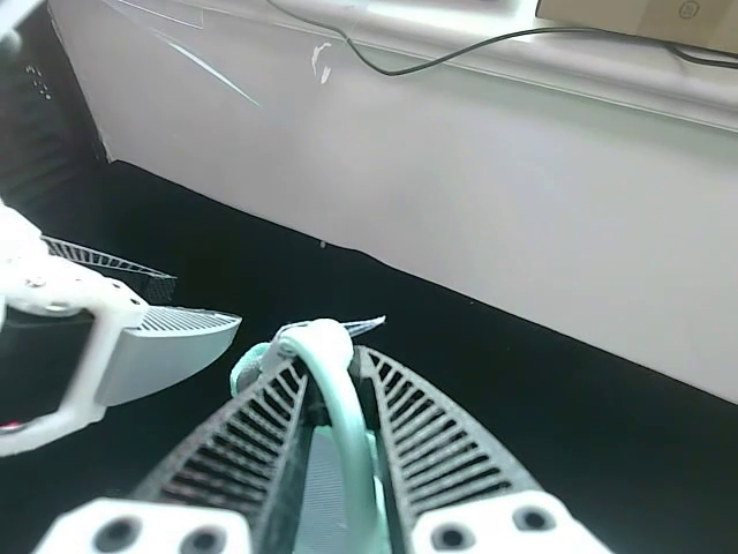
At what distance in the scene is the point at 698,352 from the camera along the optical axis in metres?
0.45

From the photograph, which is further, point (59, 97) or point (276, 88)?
point (59, 97)

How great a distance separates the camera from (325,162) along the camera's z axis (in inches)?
21.16

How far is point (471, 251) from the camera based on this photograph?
0.51 m

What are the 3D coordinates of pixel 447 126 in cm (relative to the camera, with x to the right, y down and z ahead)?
(5.5, -12.7, 43.6)

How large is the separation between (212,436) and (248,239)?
21.27 inches

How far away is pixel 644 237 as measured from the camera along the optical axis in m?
0.41

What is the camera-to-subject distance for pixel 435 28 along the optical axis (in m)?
0.36

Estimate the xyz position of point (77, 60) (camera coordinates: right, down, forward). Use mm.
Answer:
(-382, -272, 653)

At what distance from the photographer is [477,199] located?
468 millimetres

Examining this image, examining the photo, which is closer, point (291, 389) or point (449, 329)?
point (291, 389)

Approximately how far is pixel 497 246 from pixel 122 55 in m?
0.48

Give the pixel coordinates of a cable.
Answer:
[461, 52]

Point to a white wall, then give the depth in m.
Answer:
(486,195), 0.460 m

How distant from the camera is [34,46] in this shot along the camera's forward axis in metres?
0.64

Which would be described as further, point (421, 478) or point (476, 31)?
point (476, 31)

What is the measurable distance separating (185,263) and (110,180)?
0.22 m

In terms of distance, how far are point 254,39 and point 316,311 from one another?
265mm

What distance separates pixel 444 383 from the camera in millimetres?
474
